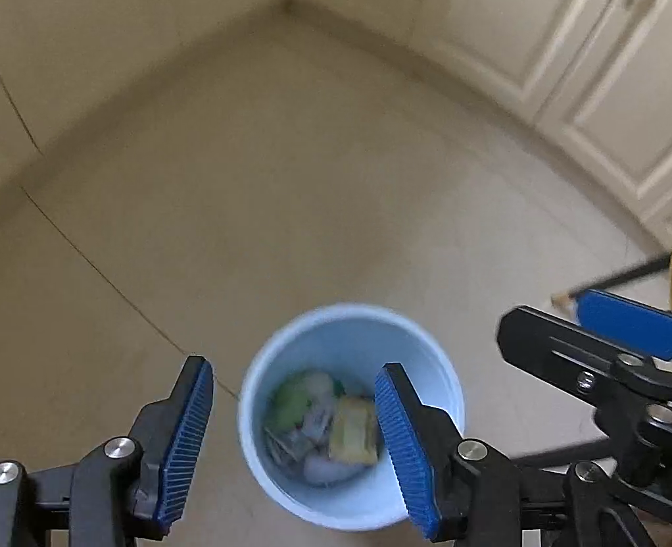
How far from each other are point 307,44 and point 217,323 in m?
0.810

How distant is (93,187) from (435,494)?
0.844 meters

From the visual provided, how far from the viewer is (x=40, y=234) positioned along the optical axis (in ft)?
2.115

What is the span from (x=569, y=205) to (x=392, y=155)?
1.625 ft

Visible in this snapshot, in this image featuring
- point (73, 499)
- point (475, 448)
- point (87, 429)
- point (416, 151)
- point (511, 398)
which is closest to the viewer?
point (73, 499)

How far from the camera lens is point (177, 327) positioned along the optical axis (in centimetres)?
64.1

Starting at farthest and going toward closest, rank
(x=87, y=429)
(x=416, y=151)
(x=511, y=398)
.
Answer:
(x=416, y=151) → (x=511, y=398) → (x=87, y=429)

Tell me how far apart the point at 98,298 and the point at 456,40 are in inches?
39.75

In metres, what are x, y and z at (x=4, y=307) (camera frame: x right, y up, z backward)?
(-0.601, -0.068, -0.572)

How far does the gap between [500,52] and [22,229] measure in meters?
1.158

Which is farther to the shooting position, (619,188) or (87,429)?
(619,188)

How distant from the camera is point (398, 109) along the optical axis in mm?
957

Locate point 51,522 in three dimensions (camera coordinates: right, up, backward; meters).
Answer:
(-0.060, -0.056, -0.062)

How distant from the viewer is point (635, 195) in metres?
0.901

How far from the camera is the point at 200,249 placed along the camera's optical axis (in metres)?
0.707

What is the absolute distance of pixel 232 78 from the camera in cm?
90.6

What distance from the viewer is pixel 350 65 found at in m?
1.002

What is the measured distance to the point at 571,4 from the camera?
0.650 meters

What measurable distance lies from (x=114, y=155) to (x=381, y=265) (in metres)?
0.598

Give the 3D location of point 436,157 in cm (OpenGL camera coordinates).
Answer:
(23.6, 26.3, -90.5)

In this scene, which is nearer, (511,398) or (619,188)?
(511,398)

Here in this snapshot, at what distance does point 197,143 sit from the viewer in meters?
0.799

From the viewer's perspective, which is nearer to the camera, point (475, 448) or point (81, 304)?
point (475, 448)
